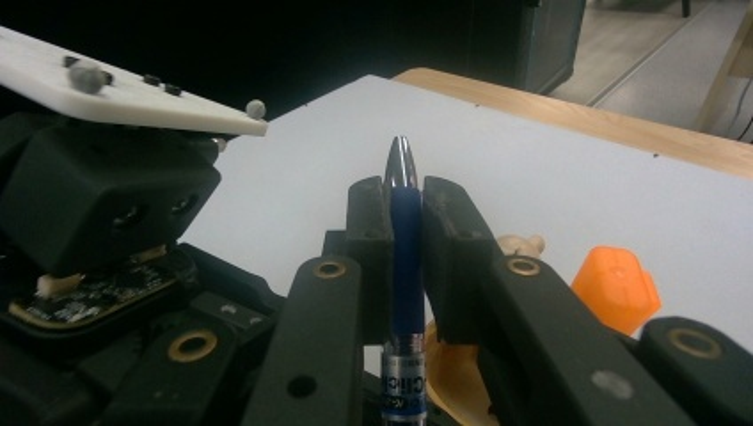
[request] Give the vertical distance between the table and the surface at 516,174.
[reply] 0.0 centimeters
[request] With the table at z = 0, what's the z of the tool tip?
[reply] 14.4 centimeters
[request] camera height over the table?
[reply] 22.2 centimeters
